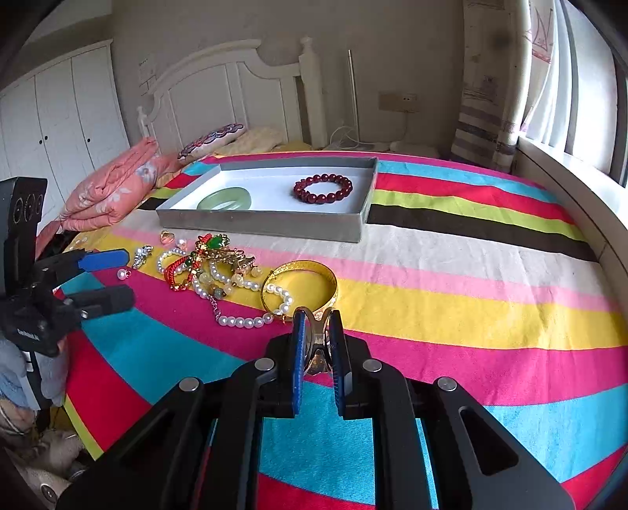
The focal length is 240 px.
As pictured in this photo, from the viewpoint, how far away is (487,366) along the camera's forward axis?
116 mm

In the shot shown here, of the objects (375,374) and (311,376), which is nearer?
(375,374)

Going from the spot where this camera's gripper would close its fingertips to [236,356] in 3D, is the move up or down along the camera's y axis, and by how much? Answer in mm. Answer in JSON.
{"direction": "down", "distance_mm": 30}

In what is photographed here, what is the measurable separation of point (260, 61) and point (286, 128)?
40.4 centimetres

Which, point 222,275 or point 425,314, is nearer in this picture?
point 425,314

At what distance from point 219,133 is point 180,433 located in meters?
1.18

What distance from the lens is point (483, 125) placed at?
536 millimetres

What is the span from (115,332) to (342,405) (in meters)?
0.23

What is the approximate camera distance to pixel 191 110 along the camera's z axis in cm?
117.1

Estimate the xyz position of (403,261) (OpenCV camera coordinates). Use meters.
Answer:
(0.076, 0.002, 0.199)

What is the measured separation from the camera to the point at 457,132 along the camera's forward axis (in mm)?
635

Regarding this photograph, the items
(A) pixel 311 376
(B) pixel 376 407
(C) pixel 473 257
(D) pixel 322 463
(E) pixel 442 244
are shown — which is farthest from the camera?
(E) pixel 442 244

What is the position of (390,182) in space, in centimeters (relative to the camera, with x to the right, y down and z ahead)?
(10.7, -11.0, 32.3)

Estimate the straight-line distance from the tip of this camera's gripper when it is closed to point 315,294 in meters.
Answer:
0.06

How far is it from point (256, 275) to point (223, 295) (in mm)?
34

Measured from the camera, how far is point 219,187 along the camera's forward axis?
385 millimetres

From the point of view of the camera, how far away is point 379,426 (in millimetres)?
48

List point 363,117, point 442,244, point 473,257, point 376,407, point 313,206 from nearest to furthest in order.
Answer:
point 376,407, point 473,257, point 442,244, point 313,206, point 363,117

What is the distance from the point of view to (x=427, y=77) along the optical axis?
732mm

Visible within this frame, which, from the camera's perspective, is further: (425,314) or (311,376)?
(425,314)

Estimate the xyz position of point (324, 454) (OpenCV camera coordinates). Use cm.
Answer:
(0.4, 10.3, 9.7)

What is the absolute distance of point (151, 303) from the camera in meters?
0.20

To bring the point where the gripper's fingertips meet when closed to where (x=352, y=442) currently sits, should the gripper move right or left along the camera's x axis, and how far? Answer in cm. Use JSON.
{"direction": "right", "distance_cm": 1.8}

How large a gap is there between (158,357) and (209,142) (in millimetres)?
1025

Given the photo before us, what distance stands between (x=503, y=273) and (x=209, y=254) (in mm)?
275

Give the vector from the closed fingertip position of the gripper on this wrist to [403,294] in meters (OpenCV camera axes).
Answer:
(0.065, -0.010, 0.044)

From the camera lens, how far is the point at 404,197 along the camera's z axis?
286 mm
